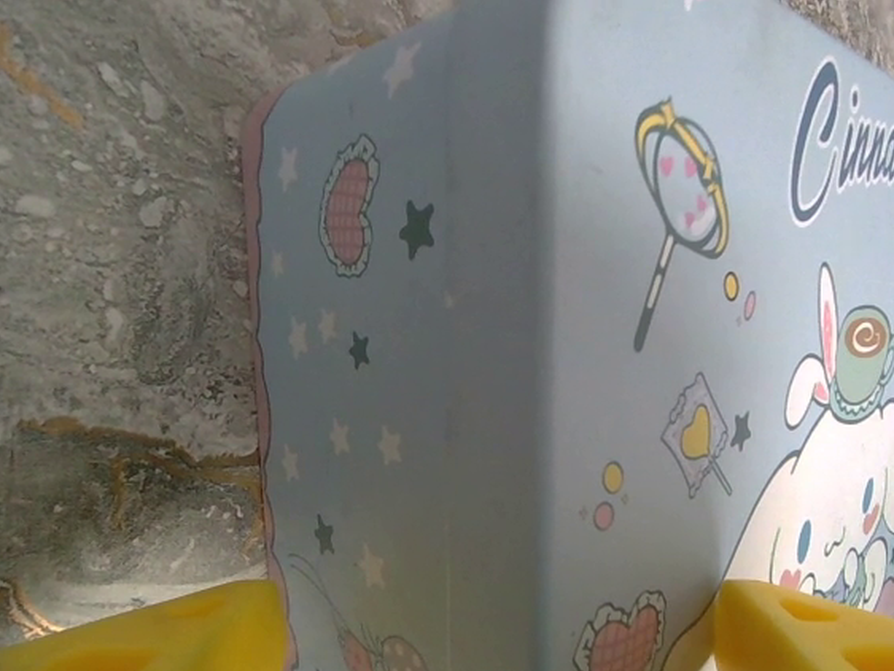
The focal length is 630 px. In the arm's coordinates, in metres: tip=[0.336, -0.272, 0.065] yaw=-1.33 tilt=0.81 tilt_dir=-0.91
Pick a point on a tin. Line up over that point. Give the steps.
Tin: at (497, 315)
Where the gripper would land: (496, 615)
Offset right in the image: about -0.016 m
Offset up in the image: about 0.046 m
Image right, in the arm's axes = (cos(yaw), sin(yaw)) = (cos(-1.33), sin(-1.33)) = (0.238, -0.971)
Image up, in the arm's axes = (-sin(yaw), cos(yaw)) = (0.971, 0.238)
Move = offset right * image right + offset up * image up = -0.016 * (0.238, -0.971) + 0.046 * (0.971, 0.238) = (0.041, 0.026) m
Target = tip + move = (0.336, -0.272) + (0.041, 0.026) = (0.377, -0.246) m
Length of the move = sqrt(0.041^2 + 0.026^2) = 0.049 m
Lined up before moving (within 0.02 m)? 0.049 >= 0.02, so no
